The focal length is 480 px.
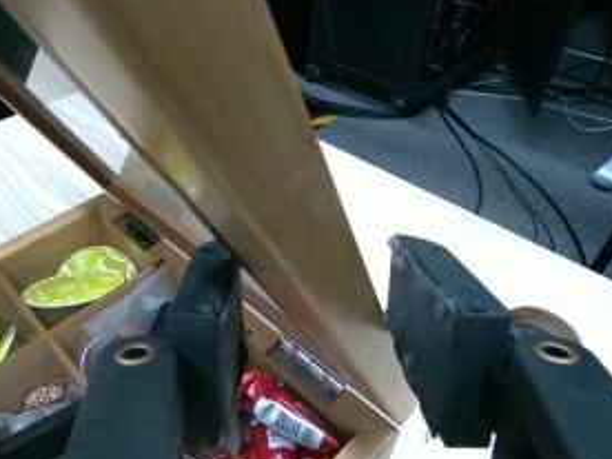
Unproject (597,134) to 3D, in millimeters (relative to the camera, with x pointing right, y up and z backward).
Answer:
(999, 327, -1726)

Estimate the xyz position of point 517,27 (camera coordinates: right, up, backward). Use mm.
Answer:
(759, 727, -1798)

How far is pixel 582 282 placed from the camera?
364mm

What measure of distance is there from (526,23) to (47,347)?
1.906 metres

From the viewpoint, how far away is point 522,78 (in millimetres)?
1700

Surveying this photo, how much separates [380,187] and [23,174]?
1.102 ft

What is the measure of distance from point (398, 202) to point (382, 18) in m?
1.366

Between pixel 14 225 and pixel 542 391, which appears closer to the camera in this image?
pixel 542 391

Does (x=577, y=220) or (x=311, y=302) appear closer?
(x=311, y=302)

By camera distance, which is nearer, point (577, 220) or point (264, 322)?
point (264, 322)

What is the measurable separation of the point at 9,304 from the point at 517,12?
1997 mm

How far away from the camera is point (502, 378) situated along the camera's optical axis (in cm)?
7.2

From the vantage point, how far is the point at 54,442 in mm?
60

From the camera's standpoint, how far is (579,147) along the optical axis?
1662mm

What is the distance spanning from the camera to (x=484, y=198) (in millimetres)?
1455

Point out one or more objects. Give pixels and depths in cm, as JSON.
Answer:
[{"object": "lid", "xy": [227, 118], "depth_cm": 5.7}]

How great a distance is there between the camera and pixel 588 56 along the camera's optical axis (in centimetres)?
201.0

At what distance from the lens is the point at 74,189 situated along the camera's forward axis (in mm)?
427
